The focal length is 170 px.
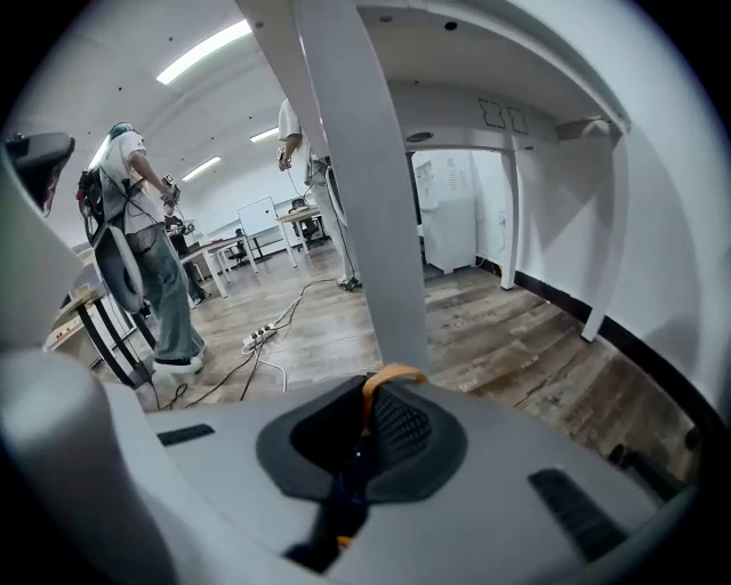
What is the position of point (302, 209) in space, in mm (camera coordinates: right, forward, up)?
(-854, 2134, 1097)

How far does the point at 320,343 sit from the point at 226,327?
994 millimetres

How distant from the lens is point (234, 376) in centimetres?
65.1

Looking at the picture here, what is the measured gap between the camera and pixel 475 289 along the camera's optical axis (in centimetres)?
86.1

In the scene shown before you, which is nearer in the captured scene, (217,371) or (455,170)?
(217,371)

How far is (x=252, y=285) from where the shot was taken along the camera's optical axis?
2206 millimetres

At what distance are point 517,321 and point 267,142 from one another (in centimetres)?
597.3

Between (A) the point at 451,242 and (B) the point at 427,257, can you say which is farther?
(B) the point at 427,257

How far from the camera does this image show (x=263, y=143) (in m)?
3.391

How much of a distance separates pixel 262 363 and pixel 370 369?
20.78 inches

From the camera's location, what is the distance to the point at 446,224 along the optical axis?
100.2 cm

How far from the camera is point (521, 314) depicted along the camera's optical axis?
1.935 ft

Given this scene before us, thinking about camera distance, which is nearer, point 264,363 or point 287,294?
point 264,363

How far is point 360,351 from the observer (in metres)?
0.670

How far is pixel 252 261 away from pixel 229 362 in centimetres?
279.3

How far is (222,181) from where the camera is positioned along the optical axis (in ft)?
11.783

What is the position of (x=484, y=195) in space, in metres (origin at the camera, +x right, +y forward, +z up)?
(0.732, 0.849, 0.578)

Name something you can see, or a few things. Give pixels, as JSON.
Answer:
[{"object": "white table leg", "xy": [354, 171]}]
